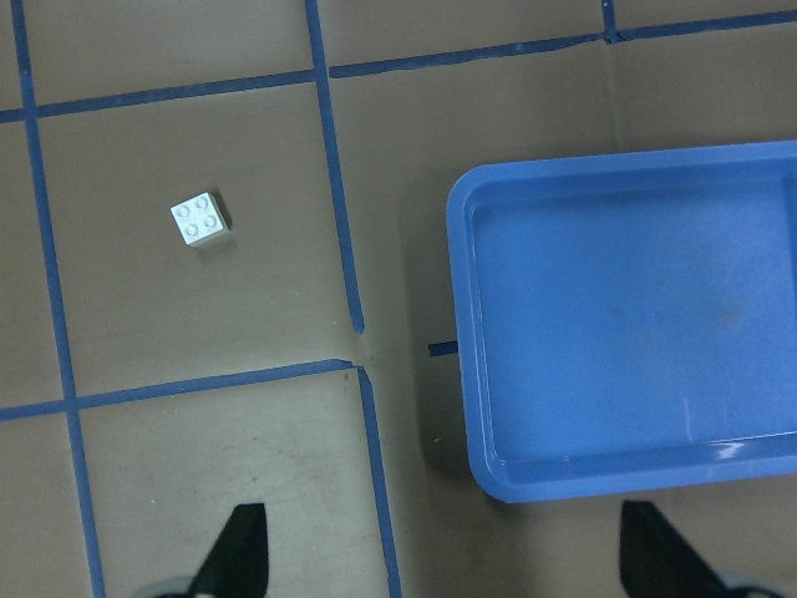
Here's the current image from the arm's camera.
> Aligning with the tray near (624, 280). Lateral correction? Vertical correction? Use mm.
The move is 174 millimetres right and 40 millimetres up.
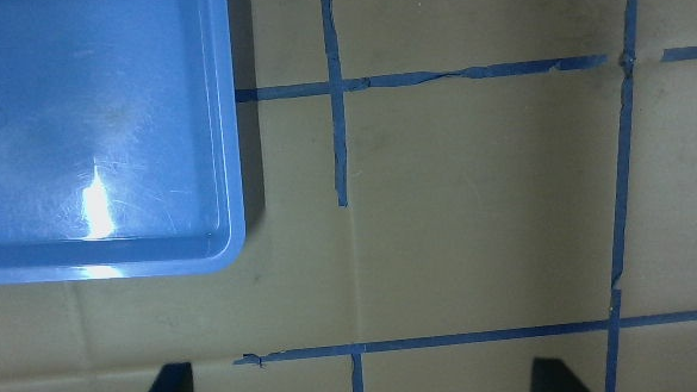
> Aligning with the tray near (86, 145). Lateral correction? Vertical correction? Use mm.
The move is 203 millimetres left and 53 millimetres up.
